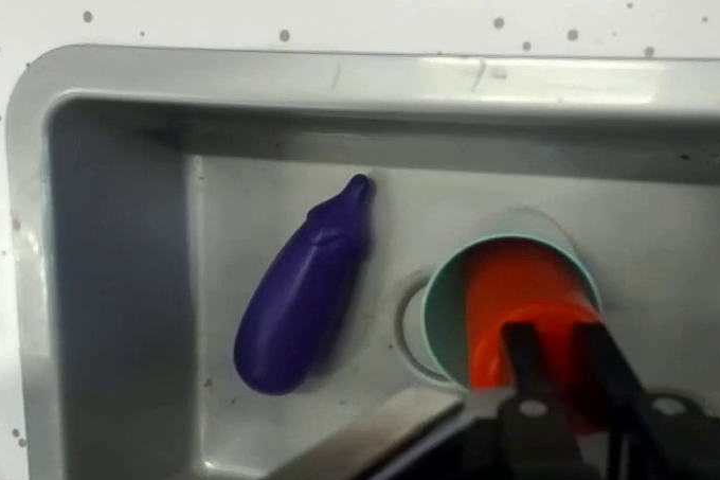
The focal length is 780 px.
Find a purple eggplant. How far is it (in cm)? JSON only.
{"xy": [298, 302], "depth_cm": 28.2}
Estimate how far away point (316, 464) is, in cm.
11.0
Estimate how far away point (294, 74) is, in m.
0.21
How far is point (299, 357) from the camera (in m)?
0.29
